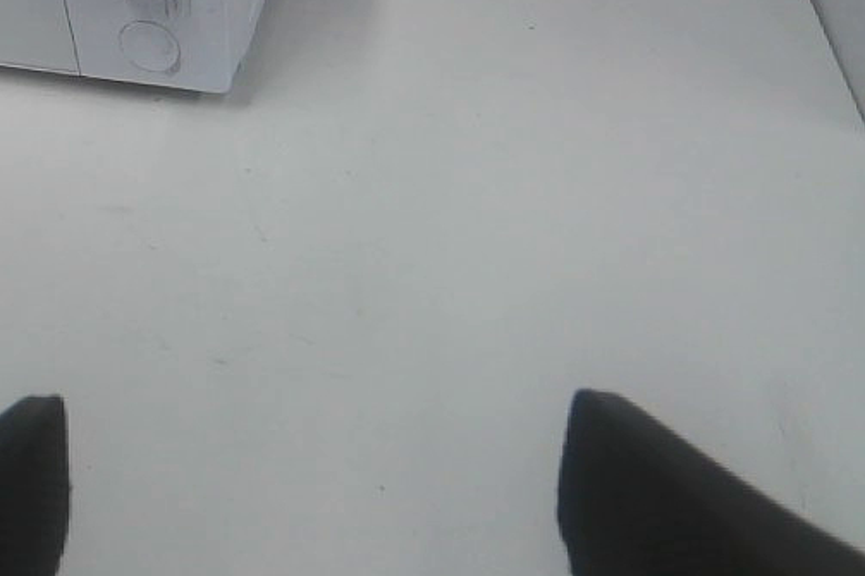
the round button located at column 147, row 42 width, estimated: 3.4 centimetres
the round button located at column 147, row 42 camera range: 50.0 centimetres
